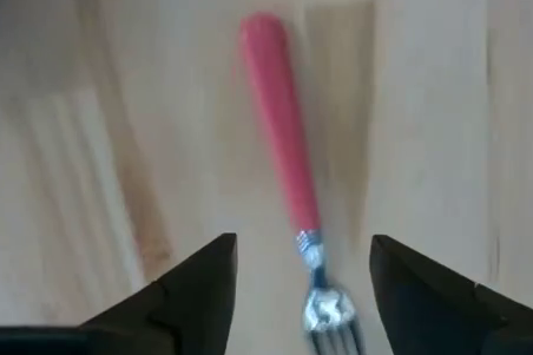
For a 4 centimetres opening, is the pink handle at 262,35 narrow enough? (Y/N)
Y
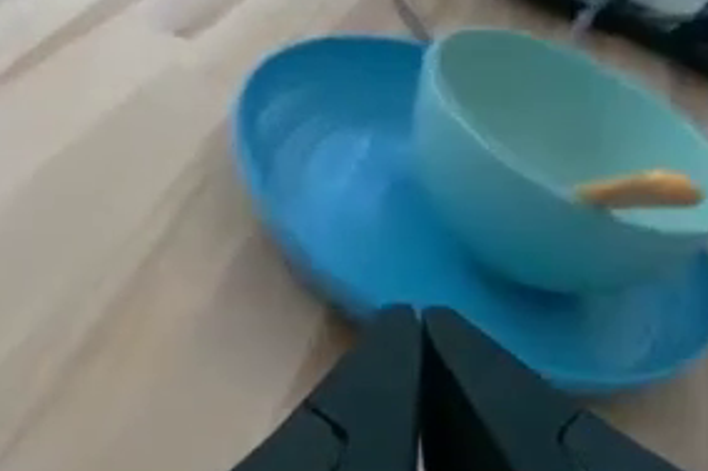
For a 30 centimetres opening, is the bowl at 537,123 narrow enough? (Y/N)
Y
